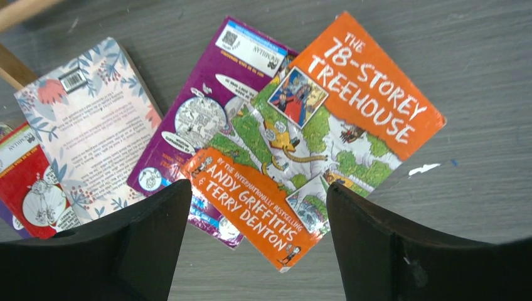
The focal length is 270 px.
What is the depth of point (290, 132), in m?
0.232
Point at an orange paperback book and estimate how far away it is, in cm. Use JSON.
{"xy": [340, 118], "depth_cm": 23.2}
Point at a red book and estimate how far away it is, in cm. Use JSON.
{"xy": [32, 194], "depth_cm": 30.1}
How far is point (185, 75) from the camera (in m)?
0.314
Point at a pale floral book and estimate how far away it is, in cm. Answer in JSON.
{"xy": [89, 108], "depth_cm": 29.4}
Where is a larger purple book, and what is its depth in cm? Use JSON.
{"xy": [243, 59], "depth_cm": 26.6}
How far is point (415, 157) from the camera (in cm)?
26.3
